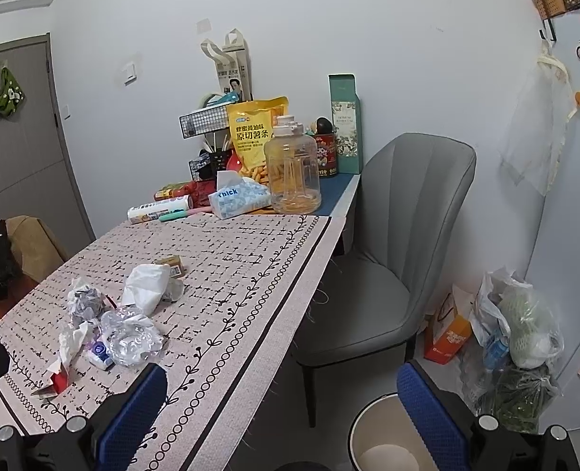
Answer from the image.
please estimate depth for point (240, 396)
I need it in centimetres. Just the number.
26
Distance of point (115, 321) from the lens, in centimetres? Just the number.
31
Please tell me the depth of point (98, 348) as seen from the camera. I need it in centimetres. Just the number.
30
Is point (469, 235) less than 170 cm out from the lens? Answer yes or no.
yes
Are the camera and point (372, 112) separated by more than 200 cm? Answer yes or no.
no
